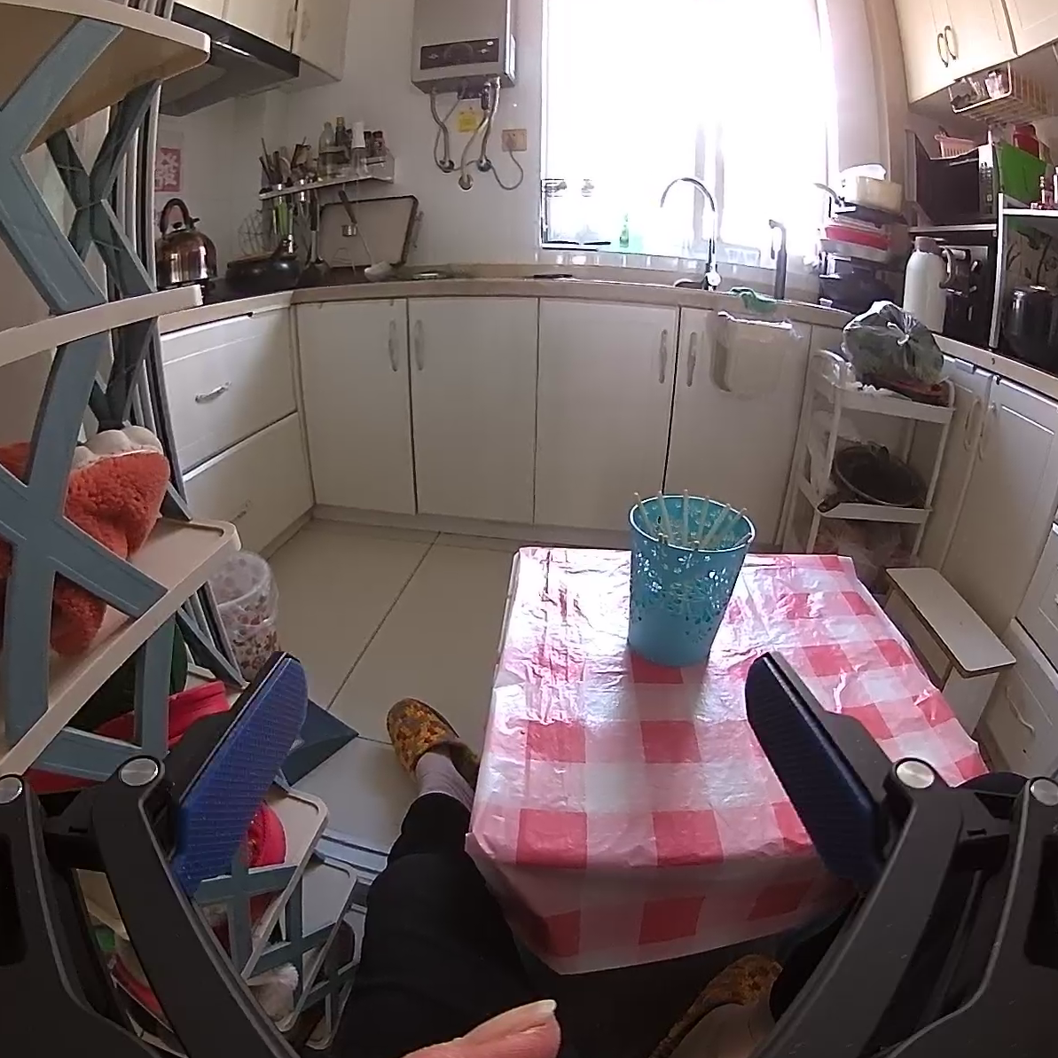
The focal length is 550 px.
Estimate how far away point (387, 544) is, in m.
1.70
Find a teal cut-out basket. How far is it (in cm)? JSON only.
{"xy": [682, 585], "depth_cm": 53.4}
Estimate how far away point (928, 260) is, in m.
1.15
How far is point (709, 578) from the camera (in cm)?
52.8
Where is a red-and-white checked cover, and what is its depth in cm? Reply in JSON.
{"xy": [638, 829], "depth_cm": 38.9}
